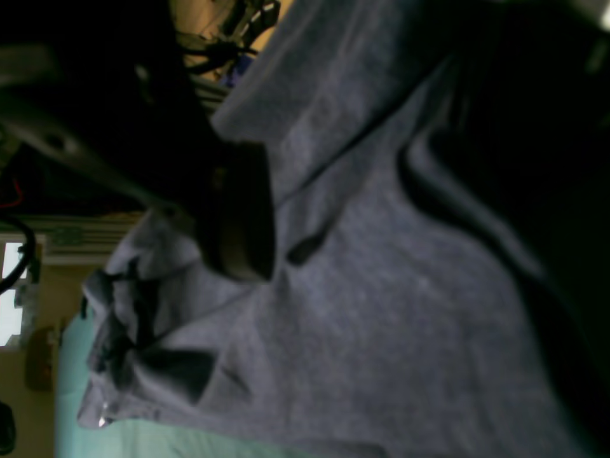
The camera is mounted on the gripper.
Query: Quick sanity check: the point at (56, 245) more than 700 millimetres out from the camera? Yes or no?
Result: Yes
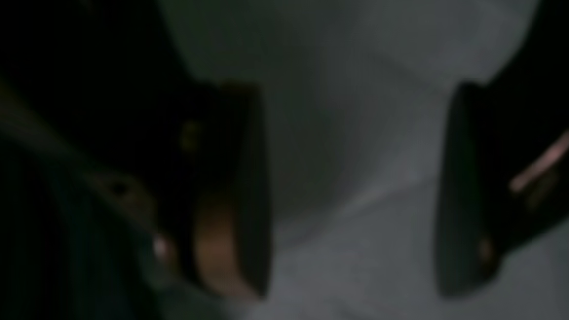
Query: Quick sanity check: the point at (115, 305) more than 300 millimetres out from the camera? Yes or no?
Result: No
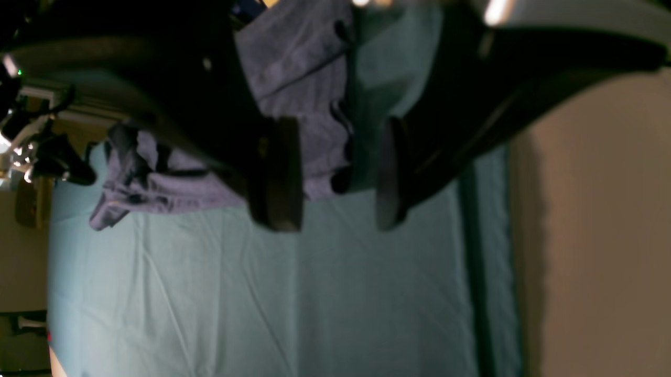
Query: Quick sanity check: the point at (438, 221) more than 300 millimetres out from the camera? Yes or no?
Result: No
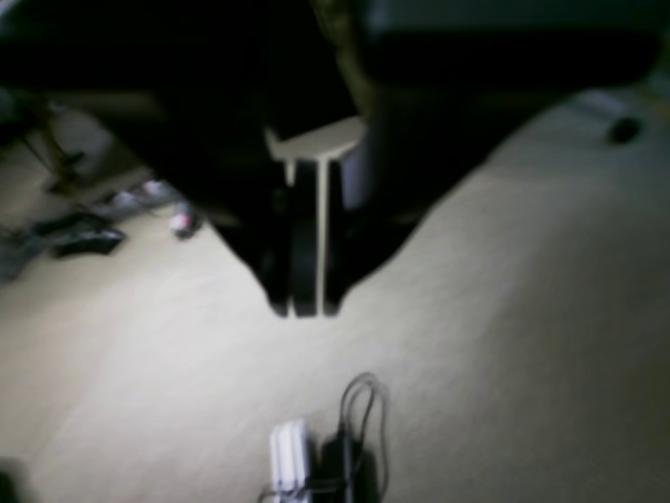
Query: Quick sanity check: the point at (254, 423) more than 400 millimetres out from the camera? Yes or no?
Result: Yes
